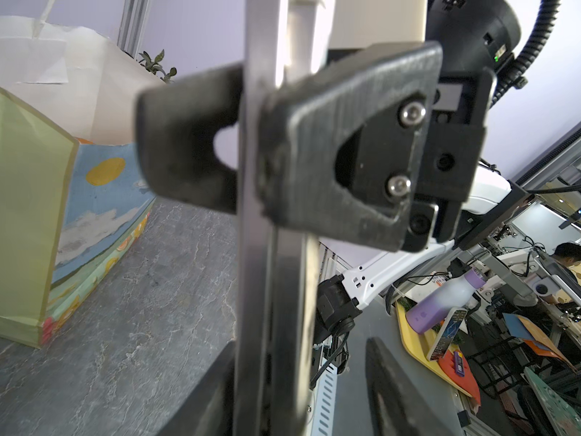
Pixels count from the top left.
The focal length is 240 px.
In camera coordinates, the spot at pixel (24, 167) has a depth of 18.4 centimetres.
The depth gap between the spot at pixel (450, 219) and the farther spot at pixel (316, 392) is 34.5 centimetres.
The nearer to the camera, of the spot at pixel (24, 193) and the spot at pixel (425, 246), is the spot at pixel (425, 246).
